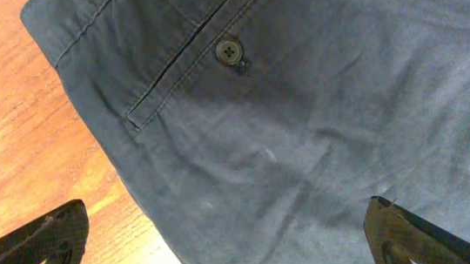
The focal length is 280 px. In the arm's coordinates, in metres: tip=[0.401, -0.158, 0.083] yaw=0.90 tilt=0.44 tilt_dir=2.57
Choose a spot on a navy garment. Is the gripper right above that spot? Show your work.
Navy garment: at (256, 151)
Spot straight below the gripper: (229, 178)
Offset right in the image ≈ 0.015 m
Offset up in the image ≈ 0.016 m
Image right, in the arm's axes = (cos(yaw), sin(yaw)) = (cos(0.90), sin(0.90)) = (0.622, 0.783)
Image up, in the arm's axes = (-sin(yaw), cos(yaw)) = (-0.783, 0.622)
Move = offset right · image right + offset up · image up = 0.015 · (0.622, 0.783) + 0.016 · (-0.783, 0.622) = (-0.003, 0.022) m
Target = tip + move = (0.401, -0.158) + (-0.003, 0.022) = (0.398, -0.136) m
Distance to move = √((-0.003)² + 0.022²) = 0.022 m
Lined up (within 0.02 m)? 0.022 ≥ 0.02, so no
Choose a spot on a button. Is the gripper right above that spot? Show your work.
Button: at (229, 48)
Spot straight below the gripper: (229, 178)
Offset right in the image ≈ 0.000 m
Offset up in the image ≈ 0.076 m
Image right, in the arm's axes = (cos(yaw), sin(yaw)) = (cos(0.90), sin(0.90)) = (0.622, 0.783)
Image up, in the arm's axes = (-sin(yaw), cos(yaw)) = (-0.783, 0.622)
Move = offset right · image right + offset up · image up = 0.000 · (0.622, 0.783) + 0.076 · (-0.783, 0.622) = (-0.060, 0.047) m
Target = tip + move = (0.401, -0.158) + (-0.060, 0.047) = (0.341, -0.111) m
Distance to move = √((-0.060)² + 0.047²) = 0.076 m
Lined up (within 0.02 m)? 0.076 ≥ 0.02, so no
